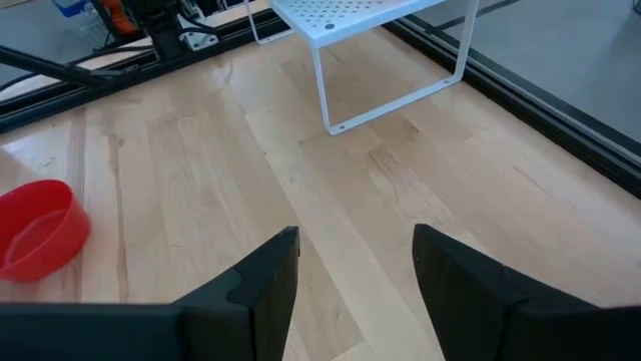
(1) The spot at [341, 106] is how far from the camera? Give it in inches. Roughly is fine. Leave out the unit.
Solution: 18
(2) distance from camera to the spot at [448, 340]? Give it in inches. Roughly is fine. Leave out the unit.
Solution: 3
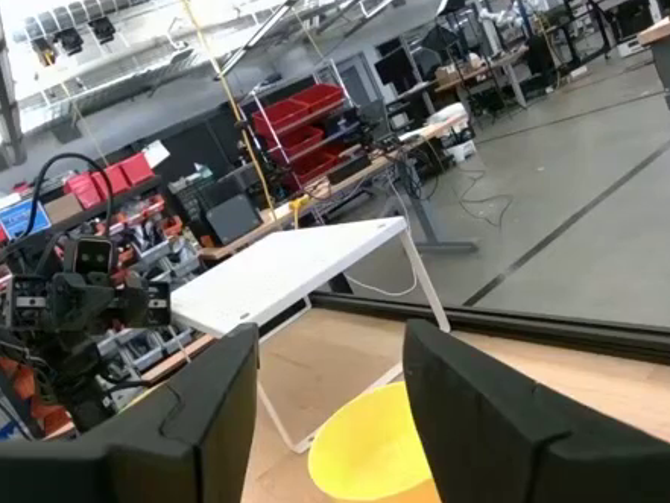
(3) The spot at [331, 356] is how far from the camera? Give it in inches. Roughly is fine. Leave out the unit.
Solution: 24
(4) distance from camera to the spot at [585, 56]? Give it in inches. Roughly is fine. Leave out the unit.
Solution: 200
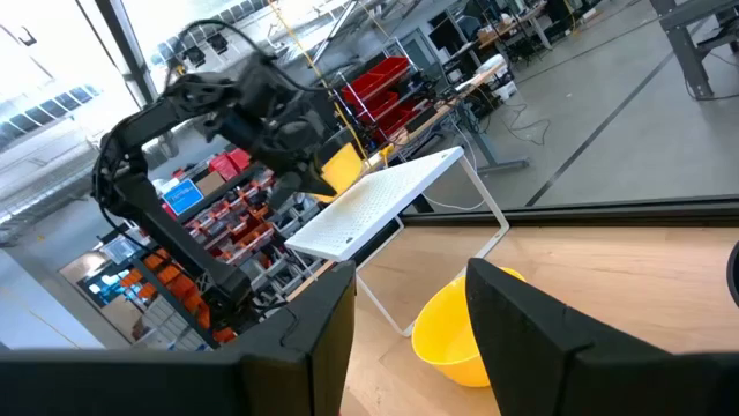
(5) The spot at [120, 312] is how far from the camera? Give it in inches. Roughly is fine. Leave out the unit.
Solution: 175
(6) distance from camera to the spot at [329, 213]? Give it in inches. Roughly is fine. Leave out the unit.
Solution: 26
